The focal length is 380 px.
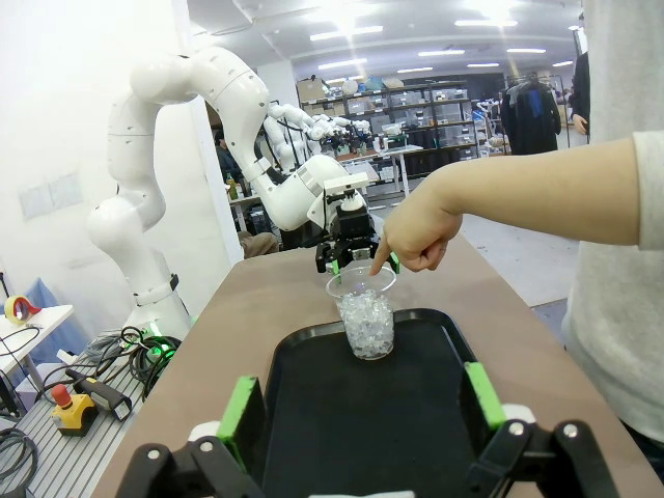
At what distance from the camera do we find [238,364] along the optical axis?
1.799ft

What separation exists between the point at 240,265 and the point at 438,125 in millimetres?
5483

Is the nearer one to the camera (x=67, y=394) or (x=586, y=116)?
(x=67, y=394)

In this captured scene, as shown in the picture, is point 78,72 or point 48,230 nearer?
point 78,72

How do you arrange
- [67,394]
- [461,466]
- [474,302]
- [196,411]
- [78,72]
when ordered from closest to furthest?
[461,466] → [196,411] → [474,302] → [67,394] → [78,72]

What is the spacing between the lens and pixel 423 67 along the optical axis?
17.536ft

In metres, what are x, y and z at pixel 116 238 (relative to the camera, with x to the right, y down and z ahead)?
(-0.450, -0.050, 0.737)

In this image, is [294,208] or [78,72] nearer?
[294,208]

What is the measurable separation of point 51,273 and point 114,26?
1.633 meters

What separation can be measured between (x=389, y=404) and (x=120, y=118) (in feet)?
2.487

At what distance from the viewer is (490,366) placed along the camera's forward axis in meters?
0.403

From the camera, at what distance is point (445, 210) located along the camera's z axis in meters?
0.349

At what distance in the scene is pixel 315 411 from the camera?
1.362ft

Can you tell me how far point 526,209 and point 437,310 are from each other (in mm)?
267

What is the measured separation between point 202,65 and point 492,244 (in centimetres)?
299.9

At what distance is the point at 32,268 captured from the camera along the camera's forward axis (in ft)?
6.859

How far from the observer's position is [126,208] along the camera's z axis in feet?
2.478

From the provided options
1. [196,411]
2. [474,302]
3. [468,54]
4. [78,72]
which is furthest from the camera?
[468,54]

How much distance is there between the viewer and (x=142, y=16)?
61.52 inches

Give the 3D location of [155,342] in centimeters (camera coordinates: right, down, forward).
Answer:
(-39.9, 19.3, 81.9)

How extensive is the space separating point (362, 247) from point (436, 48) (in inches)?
233.49

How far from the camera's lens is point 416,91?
545.9cm

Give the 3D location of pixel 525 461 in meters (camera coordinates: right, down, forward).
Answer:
(0.059, 0.059, 0.089)
